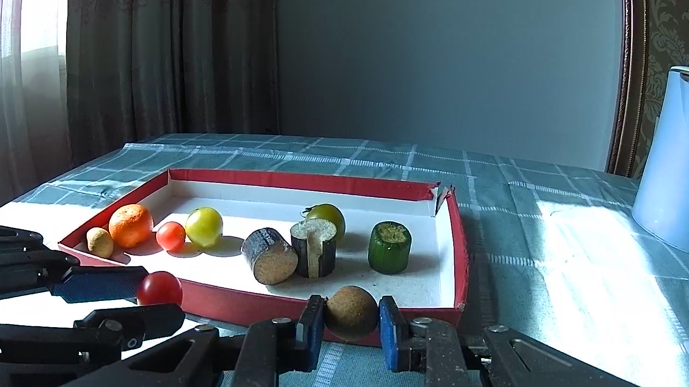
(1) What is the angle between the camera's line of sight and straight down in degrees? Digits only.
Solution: 68
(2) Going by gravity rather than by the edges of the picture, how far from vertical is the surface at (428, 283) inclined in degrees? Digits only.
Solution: 88
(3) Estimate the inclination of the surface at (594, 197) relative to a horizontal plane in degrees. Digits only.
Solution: 0
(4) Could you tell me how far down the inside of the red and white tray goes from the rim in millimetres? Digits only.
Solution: 31
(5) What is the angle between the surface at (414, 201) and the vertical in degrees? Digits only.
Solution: 19
